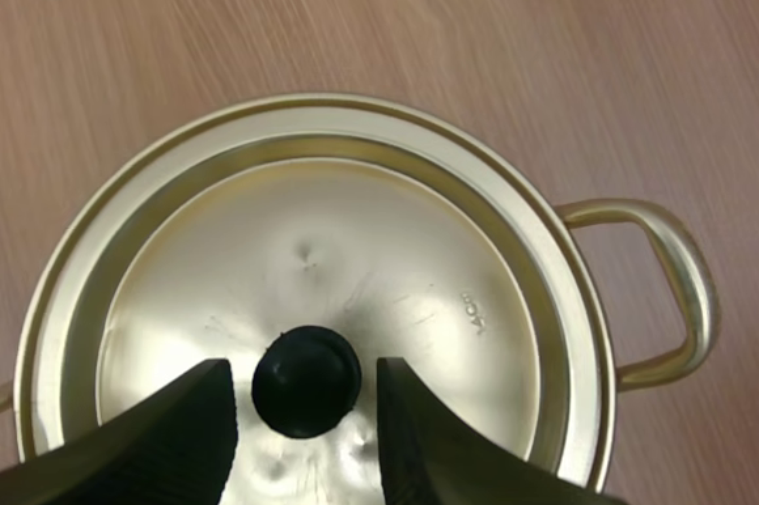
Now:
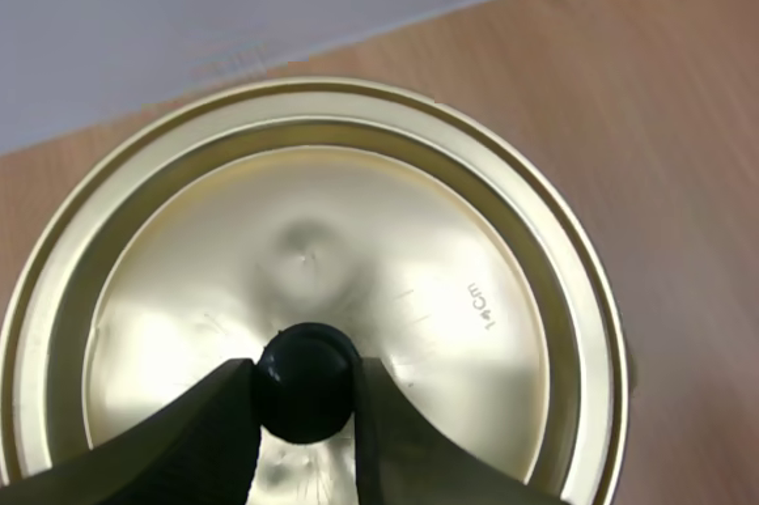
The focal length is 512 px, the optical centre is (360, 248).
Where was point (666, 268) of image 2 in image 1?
[727, 192]
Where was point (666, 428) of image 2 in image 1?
[710, 385]
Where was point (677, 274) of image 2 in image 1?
[739, 199]
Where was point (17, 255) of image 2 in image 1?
out of view
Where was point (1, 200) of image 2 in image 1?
out of view
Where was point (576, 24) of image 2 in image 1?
out of view
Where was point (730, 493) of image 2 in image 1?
out of view
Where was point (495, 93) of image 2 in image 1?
out of view
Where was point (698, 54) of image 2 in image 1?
out of view
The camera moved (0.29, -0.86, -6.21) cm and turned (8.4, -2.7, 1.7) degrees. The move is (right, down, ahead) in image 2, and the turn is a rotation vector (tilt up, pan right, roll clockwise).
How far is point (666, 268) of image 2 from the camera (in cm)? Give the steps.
In image 1: (727, 192)
Lens distortion: small
Corrected for the turn = (727, 192) rotated by (-8.4, 2.7, -1.7) degrees = (761, 255)
Shift in x = 761 - 666 = 95 px
Pixels from centre = 761 - 360 = 401 px
Depth = (focal length × move right - pixels from centre × move ahead) / shift = (512 × 0.29 - 401 × (-6.21)) / 95 = (148.48 - (-2490.21)) / 95 = 2638.69 / 95 = 27.8 cm
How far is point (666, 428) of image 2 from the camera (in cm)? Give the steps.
In image 1: (710, 385)
Lens distortion: small
Corrected for the turn = (710, 385) rotated by (-8.4, 2.7, -1.7) degrees = (772, 464)
Shift in x = 772 - 666 = 106 px
Pixels from centre = 772 - 360 = 412 px
Depth = (focal length × move right - pixels from centre × move ahead) / shift = (512 × 0.29 - 412 × (-6.21)) / 106 = (148.48 - (-2558.52)) / 106 = 2707 / 106 = 25.5 cm
